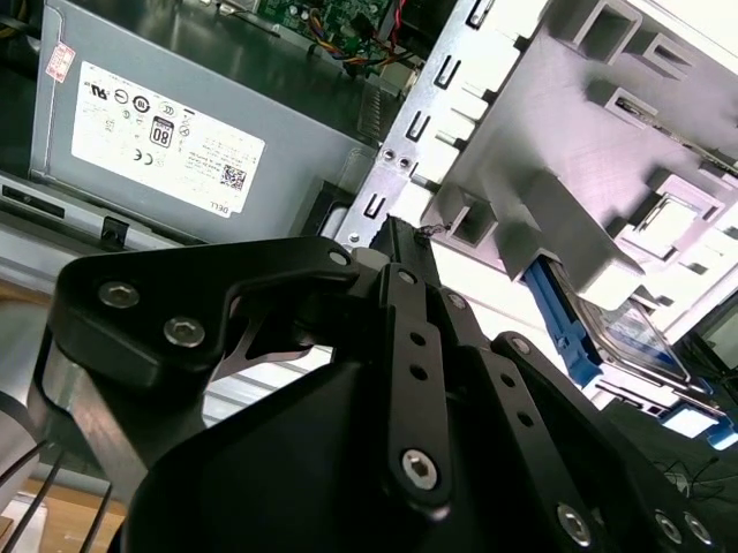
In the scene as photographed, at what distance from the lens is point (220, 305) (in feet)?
0.272

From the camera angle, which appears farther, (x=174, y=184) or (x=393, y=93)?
(x=393, y=93)

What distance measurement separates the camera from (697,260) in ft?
1.314

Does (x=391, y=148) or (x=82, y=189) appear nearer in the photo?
(x=391, y=148)

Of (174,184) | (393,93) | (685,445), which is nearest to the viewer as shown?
(174,184)

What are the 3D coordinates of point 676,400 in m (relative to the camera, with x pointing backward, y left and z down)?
(-0.276, -0.189, 0.077)

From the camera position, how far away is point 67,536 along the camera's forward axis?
2.908 ft

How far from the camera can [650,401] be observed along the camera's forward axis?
0.276 metres

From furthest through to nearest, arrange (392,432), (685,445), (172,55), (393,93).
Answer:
(685,445) > (393,93) > (172,55) > (392,432)

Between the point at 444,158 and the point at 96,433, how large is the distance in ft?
1.063

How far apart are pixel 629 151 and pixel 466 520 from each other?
0.357 meters

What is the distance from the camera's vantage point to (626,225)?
362mm

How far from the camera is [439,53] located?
16.1 centimetres

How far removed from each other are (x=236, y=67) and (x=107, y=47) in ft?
0.164

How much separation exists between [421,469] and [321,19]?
0.980 ft

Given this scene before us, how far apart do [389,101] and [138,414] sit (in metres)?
0.263

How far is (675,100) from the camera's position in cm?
32.2

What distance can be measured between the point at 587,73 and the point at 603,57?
0.118 feet

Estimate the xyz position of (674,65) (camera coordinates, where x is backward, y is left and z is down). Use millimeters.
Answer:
(-301, -204, -139)

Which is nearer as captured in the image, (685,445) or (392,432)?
(392,432)

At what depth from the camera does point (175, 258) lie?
3.48 inches

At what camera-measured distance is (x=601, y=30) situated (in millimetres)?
283

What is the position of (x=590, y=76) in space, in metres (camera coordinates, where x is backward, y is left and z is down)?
(-0.317, -0.157, -0.138)
